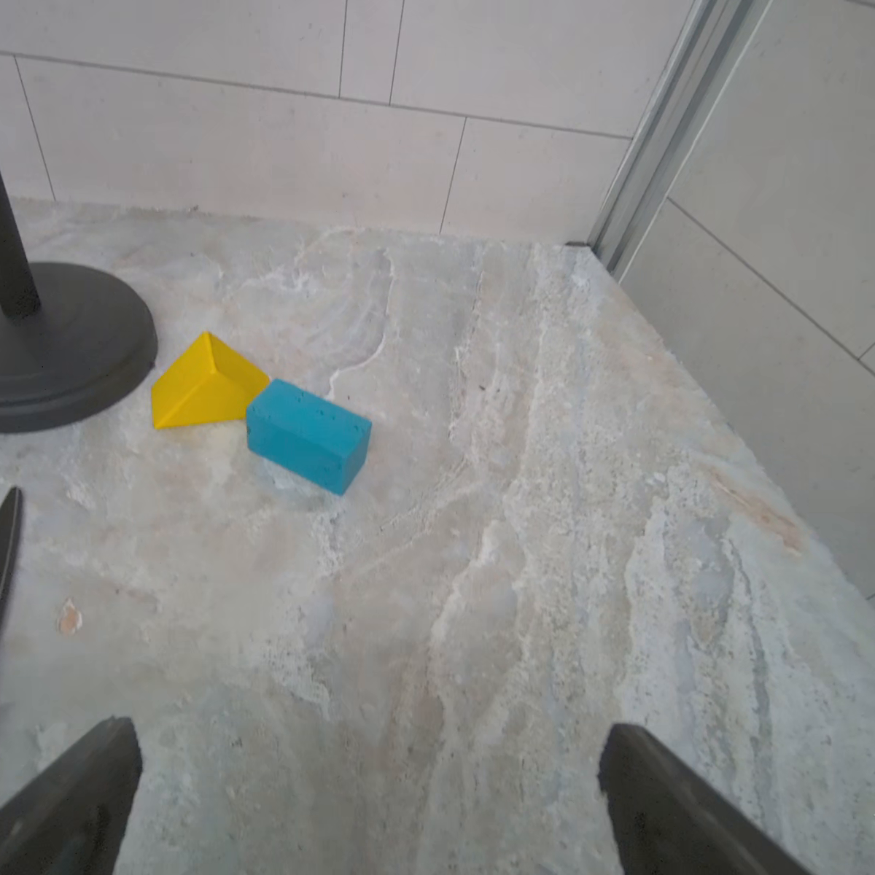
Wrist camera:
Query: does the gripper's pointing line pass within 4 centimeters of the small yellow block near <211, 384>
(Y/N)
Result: N
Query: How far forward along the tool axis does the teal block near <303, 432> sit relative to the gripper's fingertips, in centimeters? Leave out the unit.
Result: 13
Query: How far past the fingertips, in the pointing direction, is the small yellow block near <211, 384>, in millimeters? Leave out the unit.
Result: 153
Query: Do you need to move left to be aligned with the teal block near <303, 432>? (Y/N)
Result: Y
